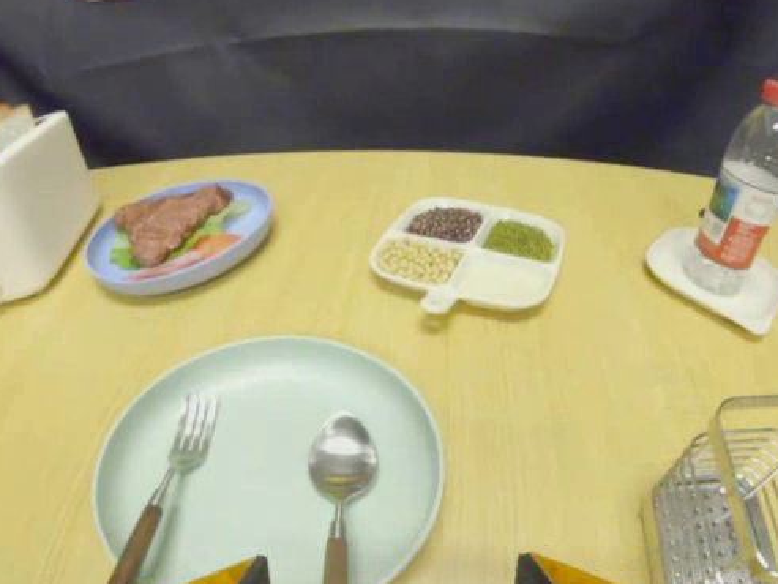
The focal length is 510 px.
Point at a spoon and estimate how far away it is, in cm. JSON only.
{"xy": [340, 455], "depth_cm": 28.8}
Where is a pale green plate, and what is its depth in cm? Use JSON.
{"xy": [248, 510], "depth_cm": 26.1}
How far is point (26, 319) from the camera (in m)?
0.407
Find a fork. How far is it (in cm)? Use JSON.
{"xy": [199, 408], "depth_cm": 31.5}
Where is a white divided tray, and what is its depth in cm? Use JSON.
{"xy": [501, 281], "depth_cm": 40.4}
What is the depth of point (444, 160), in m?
0.637
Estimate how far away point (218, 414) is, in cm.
31.4
